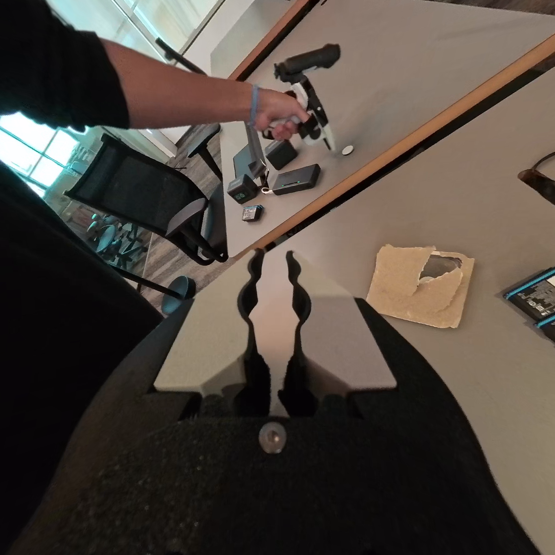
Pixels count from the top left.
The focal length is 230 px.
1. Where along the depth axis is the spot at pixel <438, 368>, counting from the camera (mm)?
309 millimeters
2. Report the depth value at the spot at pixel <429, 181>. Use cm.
42.8 centimeters
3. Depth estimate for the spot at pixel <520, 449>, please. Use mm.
243 millimeters
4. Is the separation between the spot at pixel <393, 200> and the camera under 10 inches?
no
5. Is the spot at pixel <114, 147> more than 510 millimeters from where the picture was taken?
yes
